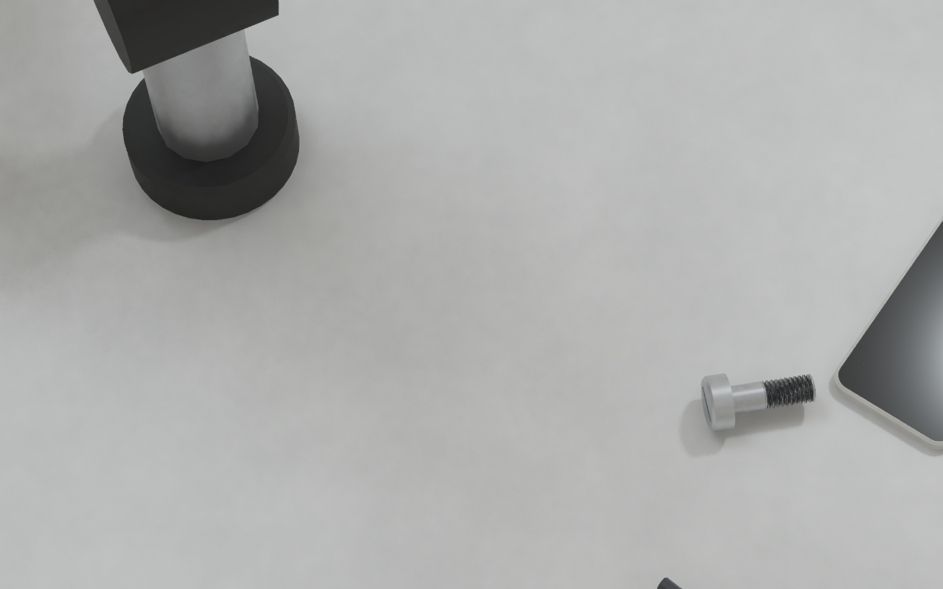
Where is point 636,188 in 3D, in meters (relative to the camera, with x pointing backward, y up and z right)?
(-1.264, 0.061, 0.095)

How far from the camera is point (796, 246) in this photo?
124.5 centimetres

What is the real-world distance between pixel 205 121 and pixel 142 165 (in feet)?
0.20

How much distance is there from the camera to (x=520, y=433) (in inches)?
47.03

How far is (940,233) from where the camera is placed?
1.24 m

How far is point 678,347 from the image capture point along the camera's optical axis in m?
1.22

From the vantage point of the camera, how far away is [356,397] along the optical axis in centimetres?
120.5

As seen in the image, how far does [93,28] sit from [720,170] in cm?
38.7

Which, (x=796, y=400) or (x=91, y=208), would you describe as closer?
(x=796, y=400)

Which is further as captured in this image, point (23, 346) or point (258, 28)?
point (258, 28)

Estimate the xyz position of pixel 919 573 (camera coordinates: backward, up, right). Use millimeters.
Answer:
(-1155, -148, 237)

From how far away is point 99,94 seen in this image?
4.255 feet

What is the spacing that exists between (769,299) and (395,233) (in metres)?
0.22

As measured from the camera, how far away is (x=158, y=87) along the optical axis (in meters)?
1.18

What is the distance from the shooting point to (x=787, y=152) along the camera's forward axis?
4.178 ft

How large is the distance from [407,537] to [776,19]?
0.40 metres
